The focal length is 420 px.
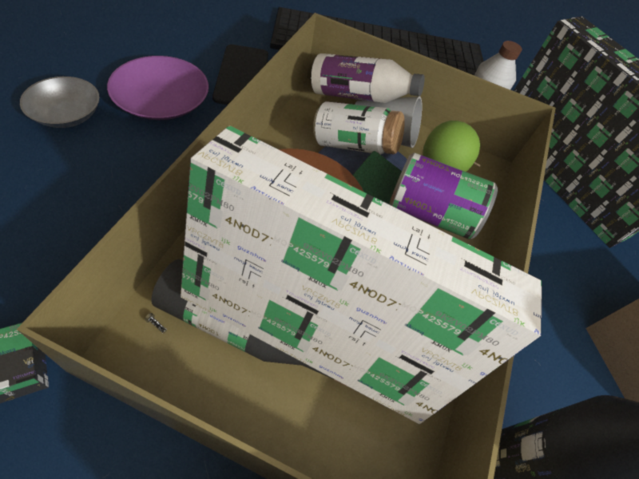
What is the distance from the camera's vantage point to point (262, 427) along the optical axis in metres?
0.44

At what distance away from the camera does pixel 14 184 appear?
56.2cm

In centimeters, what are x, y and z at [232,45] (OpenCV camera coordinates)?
(-16.0, -36.0, 78.6)

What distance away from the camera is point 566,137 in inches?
26.13

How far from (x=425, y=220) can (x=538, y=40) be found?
29.32 inches

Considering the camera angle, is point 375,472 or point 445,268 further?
point 375,472

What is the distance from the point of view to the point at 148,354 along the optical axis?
0.47 meters

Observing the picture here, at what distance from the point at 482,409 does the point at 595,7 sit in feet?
3.97

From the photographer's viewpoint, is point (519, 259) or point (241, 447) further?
point (519, 259)

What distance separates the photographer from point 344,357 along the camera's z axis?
39.0 centimetres

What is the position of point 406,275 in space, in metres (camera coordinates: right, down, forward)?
(0.061, 0.025, 0.296)

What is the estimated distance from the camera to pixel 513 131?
68.7 cm

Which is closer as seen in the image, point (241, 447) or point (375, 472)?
point (241, 447)

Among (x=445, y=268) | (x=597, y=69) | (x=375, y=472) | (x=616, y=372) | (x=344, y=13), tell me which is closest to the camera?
(x=445, y=268)

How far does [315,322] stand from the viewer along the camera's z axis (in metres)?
0.37

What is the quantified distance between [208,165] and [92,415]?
30.3cm

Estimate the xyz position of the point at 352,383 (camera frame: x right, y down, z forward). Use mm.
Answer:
(32, 141, 414)

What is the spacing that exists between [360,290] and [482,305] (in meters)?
0.09

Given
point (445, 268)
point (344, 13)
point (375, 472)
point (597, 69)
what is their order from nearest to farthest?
point (445, 268) < point (375, 472) < point (597, 69) < point (344, 13)

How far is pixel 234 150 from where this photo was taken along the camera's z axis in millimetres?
320

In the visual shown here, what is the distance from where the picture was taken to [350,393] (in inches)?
18.73

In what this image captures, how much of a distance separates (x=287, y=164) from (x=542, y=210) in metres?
0.53

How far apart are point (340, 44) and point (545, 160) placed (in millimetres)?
367
